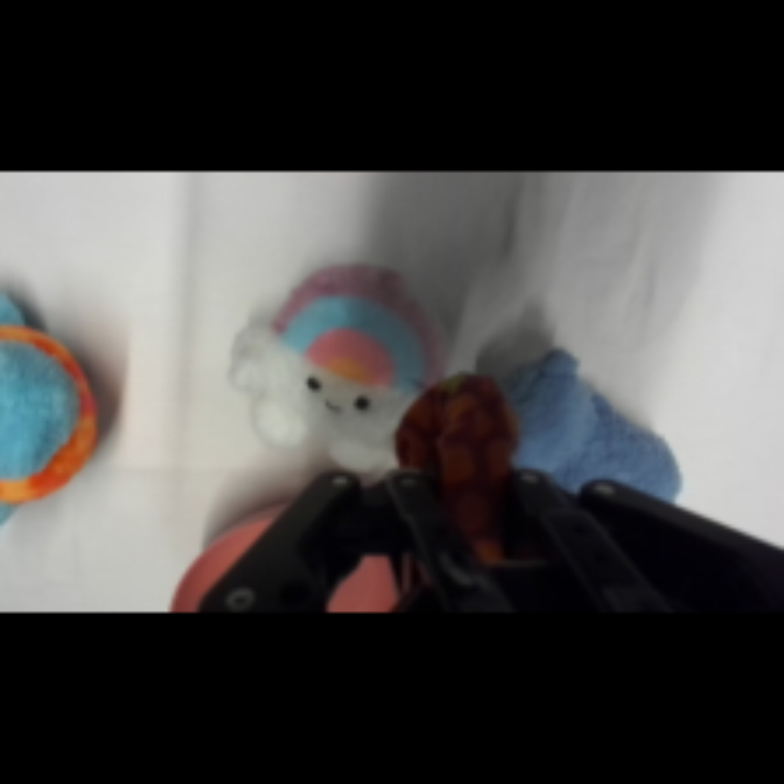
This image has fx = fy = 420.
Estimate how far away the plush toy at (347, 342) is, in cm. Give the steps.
Real size ≈ 12.2 cm
Endpoints: (292, 446), (387, 270)
Size in pixels = √((387 − 292)² + (446 − 270)²) = 200 px
Depth = focal length × real size ÷ size in pixels = 420 × 12.2 ÷ 200 = 25.6 cm
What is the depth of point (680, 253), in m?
0.287
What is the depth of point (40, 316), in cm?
28.7
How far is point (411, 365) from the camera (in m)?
0.244
